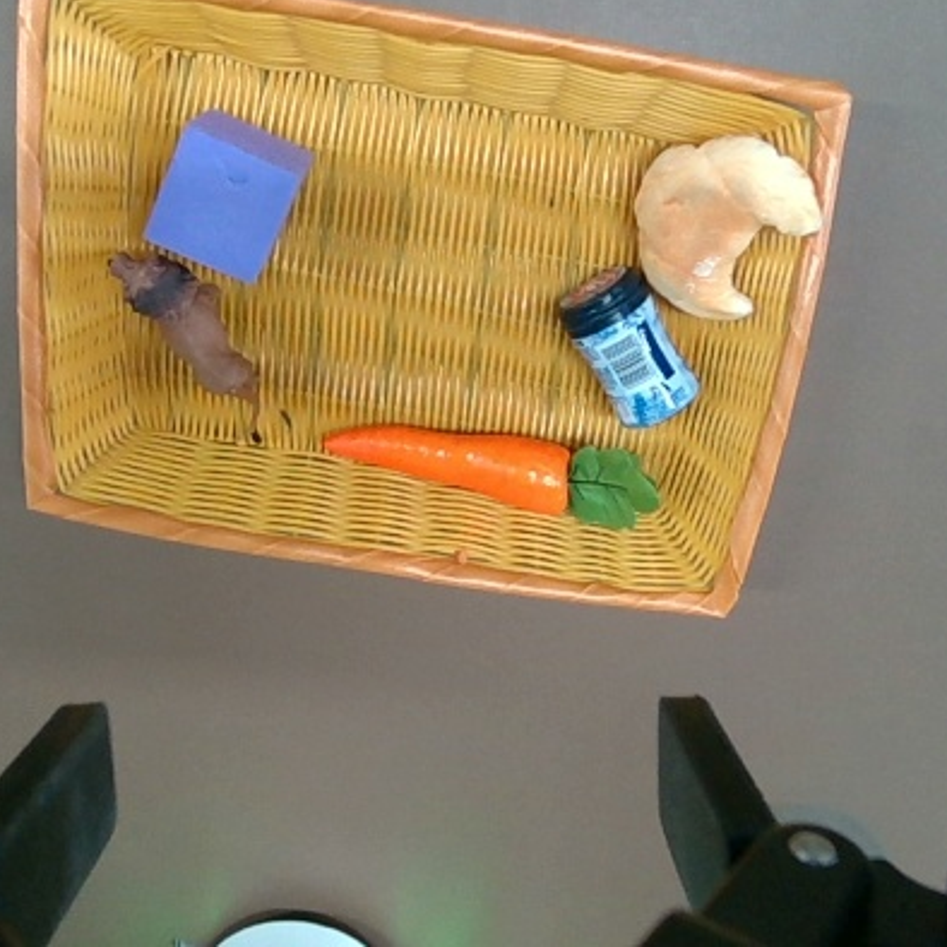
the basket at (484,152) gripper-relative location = 1.3 inches right, then 5.5 inches up, then 14.0 inches forward
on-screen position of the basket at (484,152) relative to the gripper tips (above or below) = above
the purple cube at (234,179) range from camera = 17.5 inches
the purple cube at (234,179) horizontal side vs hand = left
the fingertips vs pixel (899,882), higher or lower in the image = higher
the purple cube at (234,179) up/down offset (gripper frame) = 4.7 inches up
